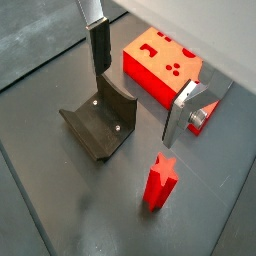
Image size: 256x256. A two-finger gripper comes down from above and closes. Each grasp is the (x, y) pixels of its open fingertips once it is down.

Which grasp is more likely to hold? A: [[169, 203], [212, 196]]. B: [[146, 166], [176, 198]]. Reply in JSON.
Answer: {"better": "B", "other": "slips"}

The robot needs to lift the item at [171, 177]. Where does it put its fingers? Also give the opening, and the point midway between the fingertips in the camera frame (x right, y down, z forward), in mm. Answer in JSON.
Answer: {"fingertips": [[143, 168], [179, 195]], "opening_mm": 56, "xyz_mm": [51, 57, 221]}

